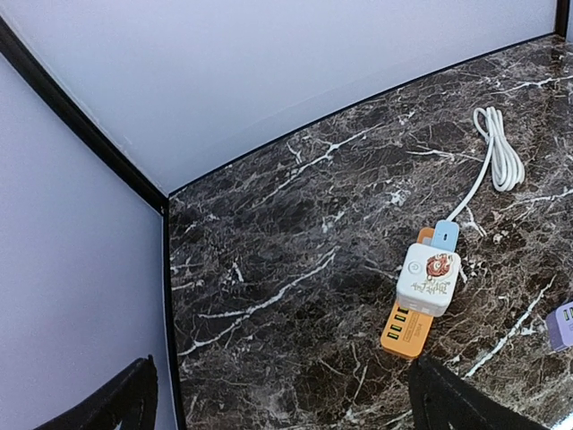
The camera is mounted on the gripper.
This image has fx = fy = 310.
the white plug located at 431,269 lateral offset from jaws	Right 0.143 metres.
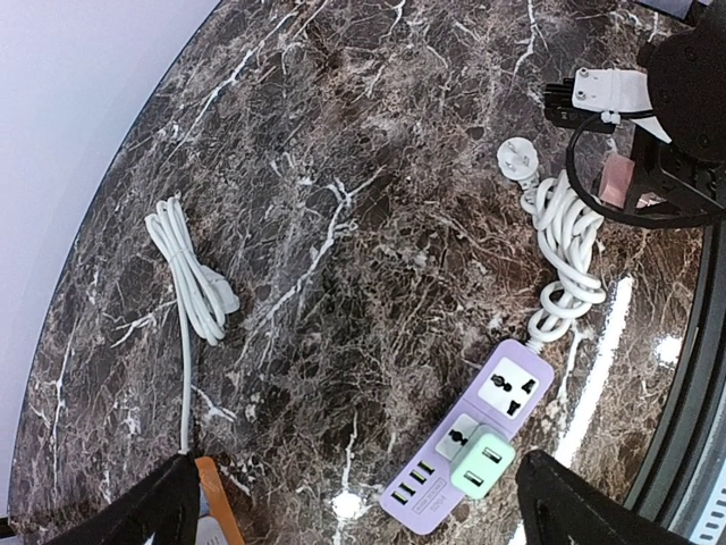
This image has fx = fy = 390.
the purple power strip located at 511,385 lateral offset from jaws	Right 0.108 metres.
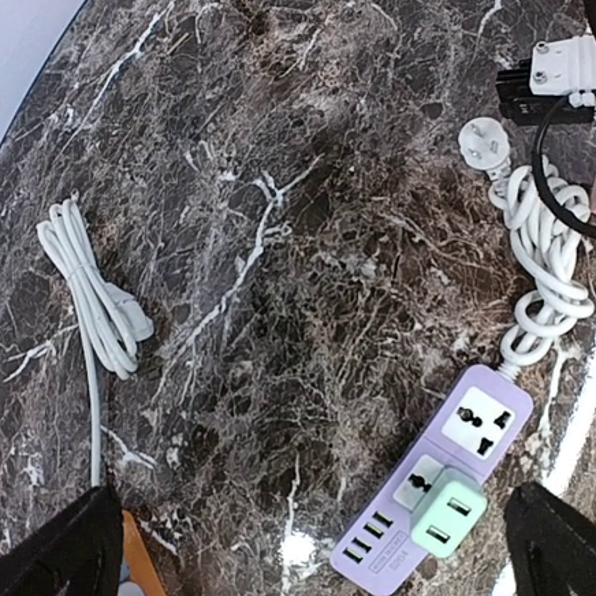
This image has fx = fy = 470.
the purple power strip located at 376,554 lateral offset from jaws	Right 0.039 metres.
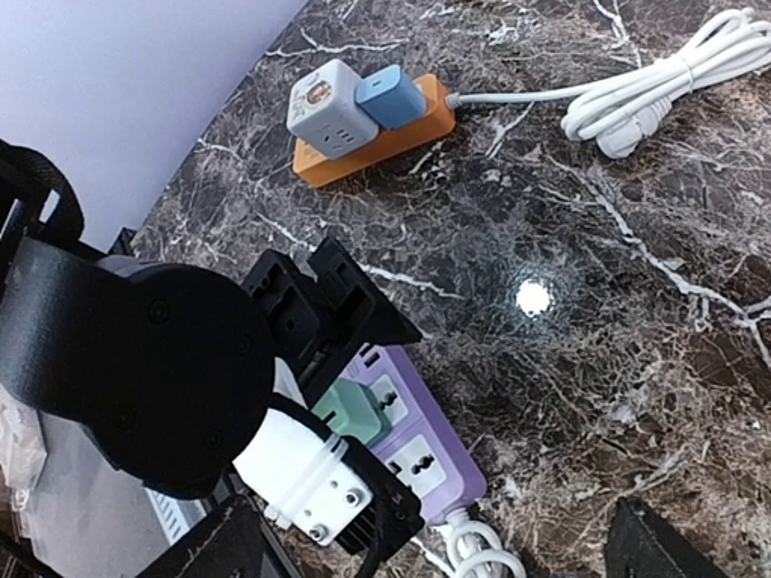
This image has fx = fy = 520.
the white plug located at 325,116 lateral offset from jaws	Left 0.087 metres.
